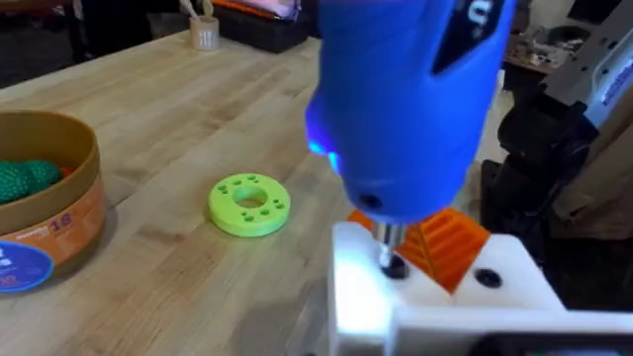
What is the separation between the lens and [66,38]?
2.658 m

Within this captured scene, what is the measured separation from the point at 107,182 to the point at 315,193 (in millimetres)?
240

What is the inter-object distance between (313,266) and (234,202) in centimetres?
10.8

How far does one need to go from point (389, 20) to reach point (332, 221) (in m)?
0.334

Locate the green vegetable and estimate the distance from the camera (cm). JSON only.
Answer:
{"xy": [25, 182], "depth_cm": 26.0}

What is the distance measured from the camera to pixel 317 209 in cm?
42.8

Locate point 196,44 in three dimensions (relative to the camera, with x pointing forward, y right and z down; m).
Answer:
(0.763, -0.248, -0.289)

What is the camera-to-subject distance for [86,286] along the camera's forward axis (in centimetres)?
30.5

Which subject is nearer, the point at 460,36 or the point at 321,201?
the point at 460,36

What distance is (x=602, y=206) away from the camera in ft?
4.332

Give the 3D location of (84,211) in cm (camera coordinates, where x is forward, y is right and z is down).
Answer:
(29.1, -18.5, 2.4)

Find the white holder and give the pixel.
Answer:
(396, 296)

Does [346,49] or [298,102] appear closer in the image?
[346,49]

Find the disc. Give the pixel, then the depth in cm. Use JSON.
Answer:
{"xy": [249, 206], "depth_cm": 40.8}

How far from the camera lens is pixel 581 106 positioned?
371mm

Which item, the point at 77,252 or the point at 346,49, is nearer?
the point at 346,49

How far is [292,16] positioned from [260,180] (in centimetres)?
52.7

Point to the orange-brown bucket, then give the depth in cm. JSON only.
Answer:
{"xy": [69, 214], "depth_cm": 27.7}

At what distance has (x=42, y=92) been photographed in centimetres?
54.4

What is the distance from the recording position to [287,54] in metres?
0.832

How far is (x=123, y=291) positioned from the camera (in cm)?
30.6
